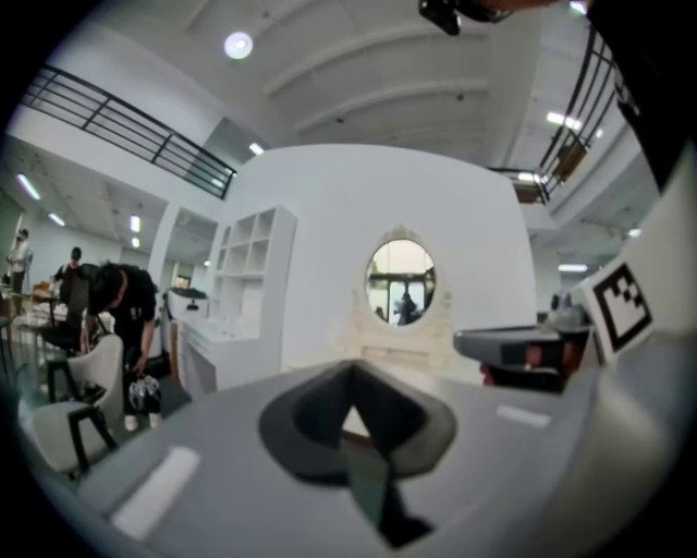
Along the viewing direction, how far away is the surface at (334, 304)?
The depth is 1.16 m.
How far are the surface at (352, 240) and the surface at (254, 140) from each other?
Best guess: 4.72 m.
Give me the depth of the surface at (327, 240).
1.30 m.
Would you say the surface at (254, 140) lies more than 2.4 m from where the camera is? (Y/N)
Y
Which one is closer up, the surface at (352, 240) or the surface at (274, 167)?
The surface at (352, 240), by the look of it.
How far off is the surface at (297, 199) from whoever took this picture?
The depth is 1.58 m.
